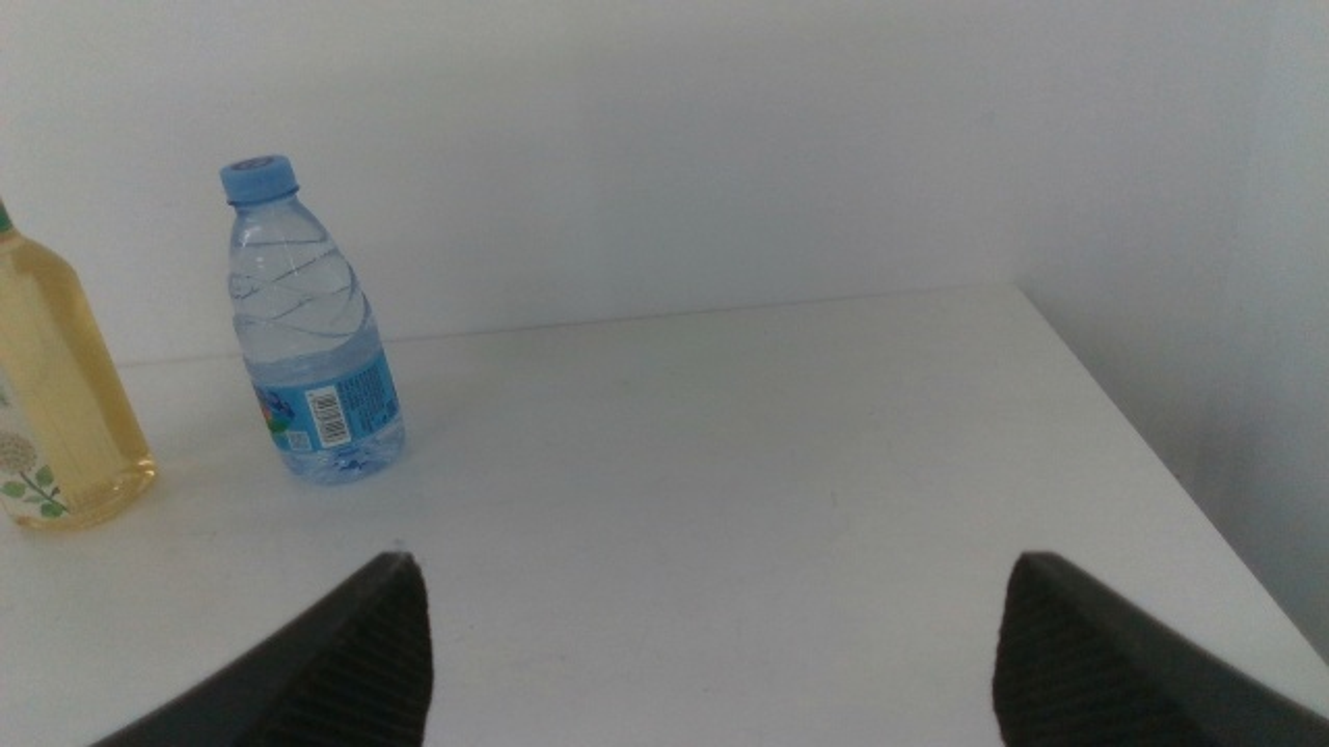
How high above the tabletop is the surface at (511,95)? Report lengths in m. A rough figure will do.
about 0.16 meters
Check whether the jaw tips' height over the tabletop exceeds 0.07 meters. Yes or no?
yes
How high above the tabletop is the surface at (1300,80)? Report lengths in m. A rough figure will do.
about 0.14 meters
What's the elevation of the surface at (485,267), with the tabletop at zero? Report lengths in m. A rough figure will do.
about 0.04 meters
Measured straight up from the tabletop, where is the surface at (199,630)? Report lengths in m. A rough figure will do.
about 0.00 meters
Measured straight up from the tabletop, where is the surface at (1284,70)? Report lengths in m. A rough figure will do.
about 0.14 meters
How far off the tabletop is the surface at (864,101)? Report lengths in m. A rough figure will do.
about 0.14 meters
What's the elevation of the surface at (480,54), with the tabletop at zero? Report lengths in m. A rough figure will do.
about 0.18 meters
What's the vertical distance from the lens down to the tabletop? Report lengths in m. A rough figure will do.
about 0.26 meters
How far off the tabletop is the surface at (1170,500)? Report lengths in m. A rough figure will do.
about 0.00 meters
